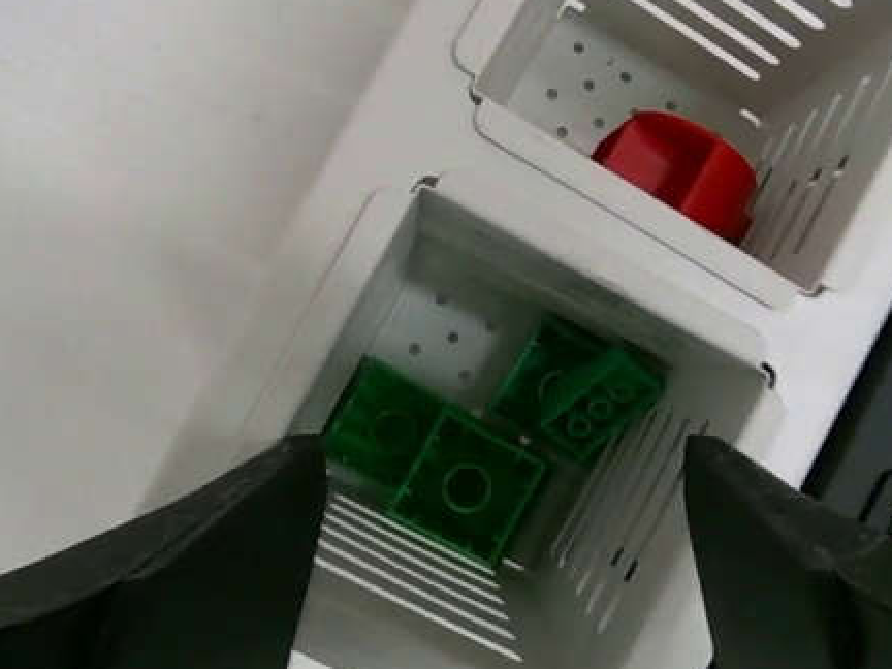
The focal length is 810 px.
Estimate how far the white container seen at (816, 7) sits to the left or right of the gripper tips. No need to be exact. right 7 cm
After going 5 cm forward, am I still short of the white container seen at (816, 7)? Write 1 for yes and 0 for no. 1
